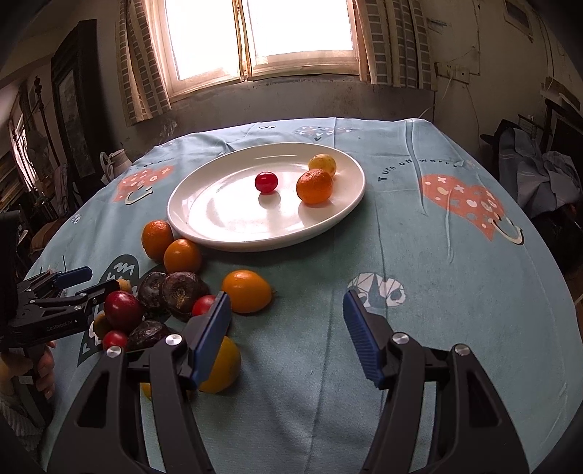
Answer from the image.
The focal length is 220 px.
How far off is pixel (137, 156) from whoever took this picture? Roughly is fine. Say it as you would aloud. Forty-eight inches
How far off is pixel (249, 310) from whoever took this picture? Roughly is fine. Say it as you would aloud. Six inches
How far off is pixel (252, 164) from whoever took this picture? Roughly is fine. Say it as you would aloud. Fourteen inches
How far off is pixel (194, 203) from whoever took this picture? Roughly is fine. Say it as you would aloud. Twelve inches
